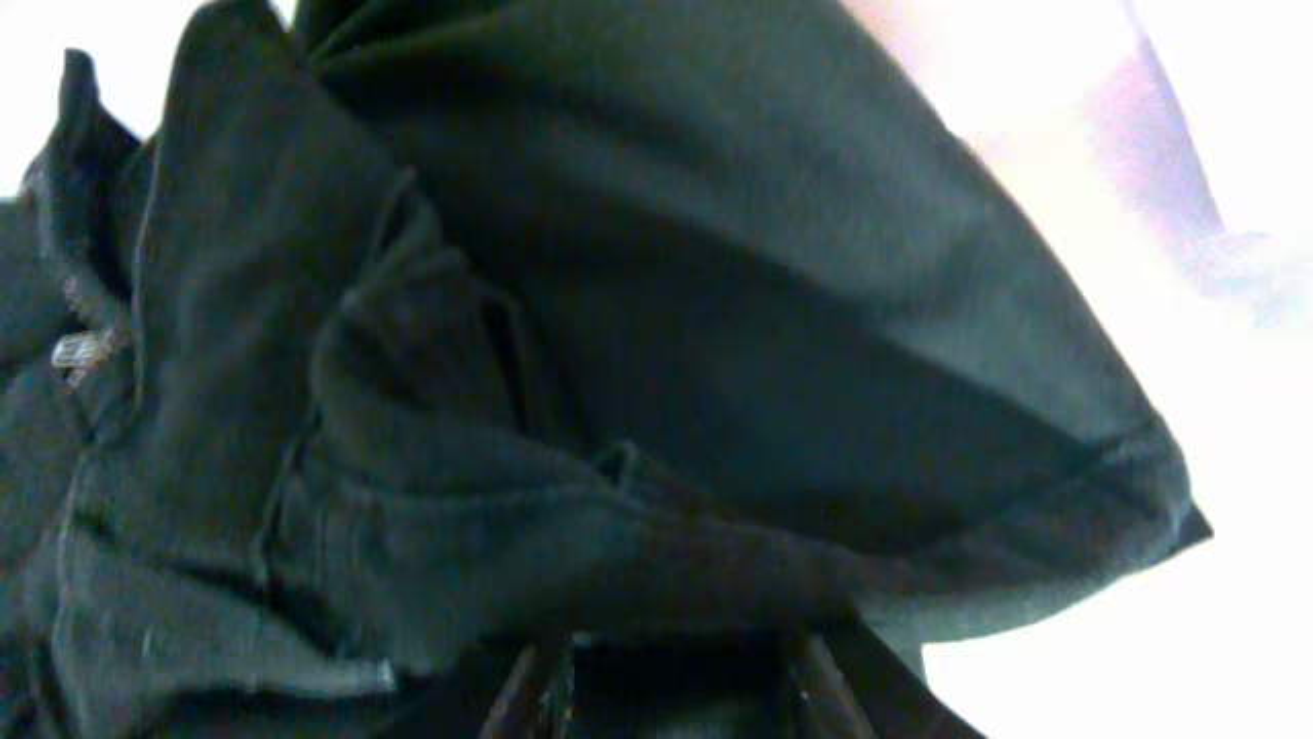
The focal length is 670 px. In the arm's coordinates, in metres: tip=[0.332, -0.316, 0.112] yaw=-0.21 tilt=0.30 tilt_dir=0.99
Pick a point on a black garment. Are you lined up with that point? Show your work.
Black garment: at (413, 545)
Spot straight below the gripper: (654, 607)
Gap right in the image ≈ -0.034 m
Gap up in the image ≈ 0.008 m
Image right, in the arm's axes = (cos(yaw), sin(yaw)) = (cos(-0.21), sin(-0.21)) = (0.978, -0.208)
Image up, in the arm's axes = (-sin(yaw), cos(yaw)) = (0.208, 0.978)
Move = gap right × image right + gap up × image up = -0.034 × (0.978, -0.208) + 0.008 × (0.208, 0.978) = (-0.032, 0.015) m
New position = tip + move = (0.332, -0.316) + (-0.032, 0.015) = (0.300, -0.301) m
Distance to move = √((-0.032)² + 0.015²) = 0.035 m
Lined up (within 0.02 m)? 0.035 ≥ 0.02, so no
